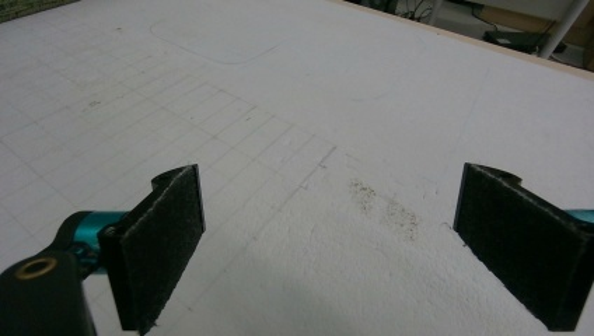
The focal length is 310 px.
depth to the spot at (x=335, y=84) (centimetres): 29
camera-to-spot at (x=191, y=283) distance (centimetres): 15
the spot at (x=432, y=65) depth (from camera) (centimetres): 32
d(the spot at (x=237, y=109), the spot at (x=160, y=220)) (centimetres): 19
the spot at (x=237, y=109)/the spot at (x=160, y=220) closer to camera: spot at (x=160, y=220)
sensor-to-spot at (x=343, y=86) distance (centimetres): 29
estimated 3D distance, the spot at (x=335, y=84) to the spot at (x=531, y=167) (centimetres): 17
